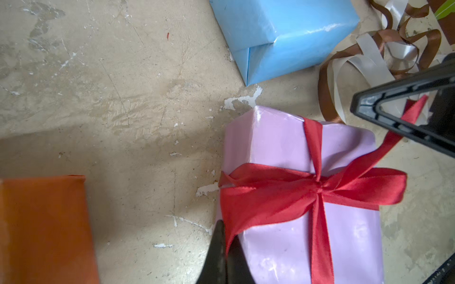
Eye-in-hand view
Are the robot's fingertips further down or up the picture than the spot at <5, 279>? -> The robot's fingertips are further up in the picture.
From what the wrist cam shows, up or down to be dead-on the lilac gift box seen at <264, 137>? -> Up from the camera's view.
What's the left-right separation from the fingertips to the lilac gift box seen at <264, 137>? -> My estimate is 3.0 centimeters right.
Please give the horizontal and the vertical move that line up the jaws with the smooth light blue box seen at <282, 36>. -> I'd say 5.3 centimeters right and 10.3 centimeters up.
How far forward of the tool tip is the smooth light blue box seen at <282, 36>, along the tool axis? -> Around 11.5 centimeters to go.
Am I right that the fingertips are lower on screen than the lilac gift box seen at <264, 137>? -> Yes.
